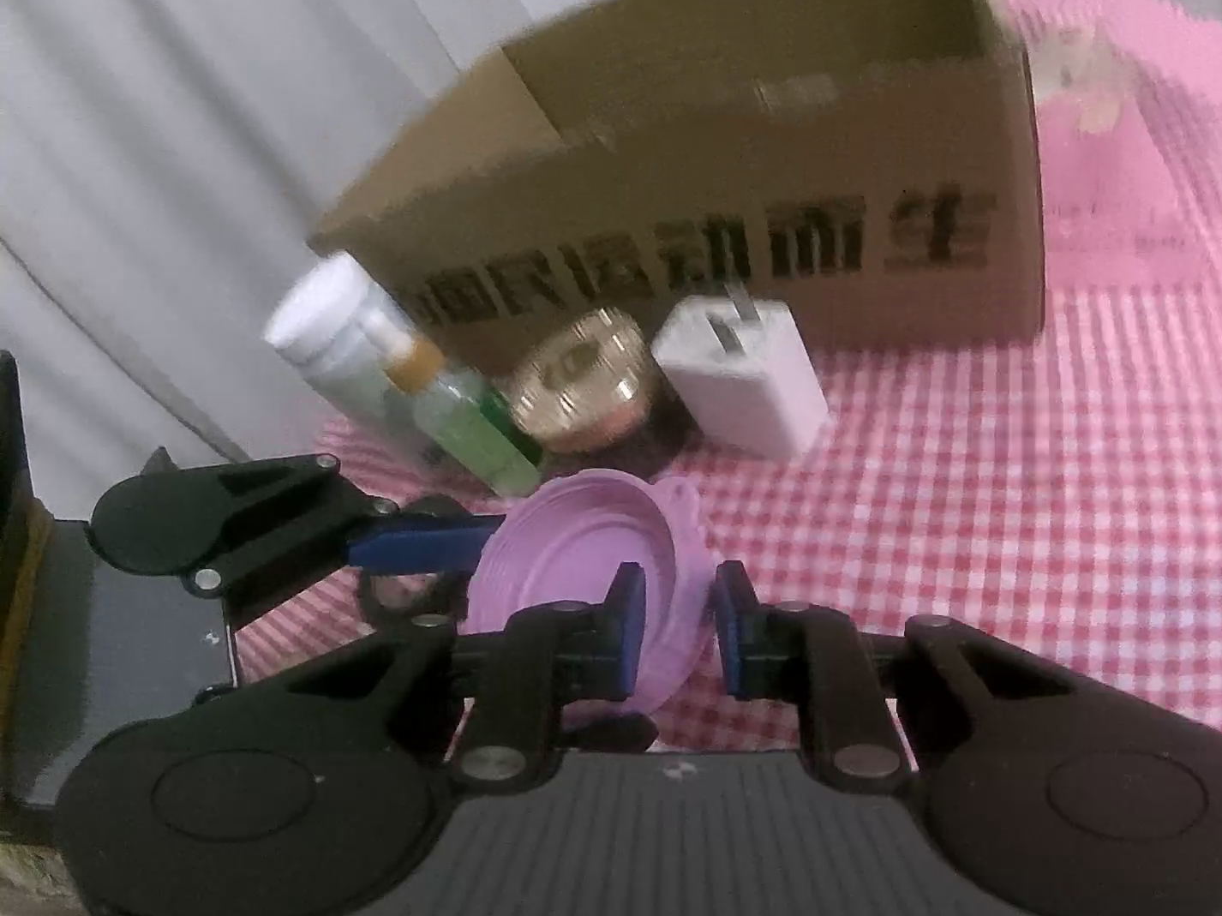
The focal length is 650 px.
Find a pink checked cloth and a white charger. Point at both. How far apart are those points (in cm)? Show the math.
Pink checked cloth: pixel (1029, 527), depth ≈ 16.6 cm
White charger: pixel (746, 381), depth ≈ 18.5 cm
Difference in the image plane ≈ 9.2 cm
Depth difference = 18.5 - 16.6 = 1.9 cm
Distance = sqrt(difference in the image plane^2 + depth difference^2) = sqrt(9.2^2 + 1.9^2) = 9.4 cm
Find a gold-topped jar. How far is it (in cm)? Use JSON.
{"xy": [584, 381], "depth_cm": 21.7}
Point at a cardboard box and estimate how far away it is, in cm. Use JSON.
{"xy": [772, 167], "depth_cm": 17.1}
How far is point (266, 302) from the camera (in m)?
1.024
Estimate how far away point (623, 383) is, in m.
0.210
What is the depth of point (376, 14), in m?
1.058
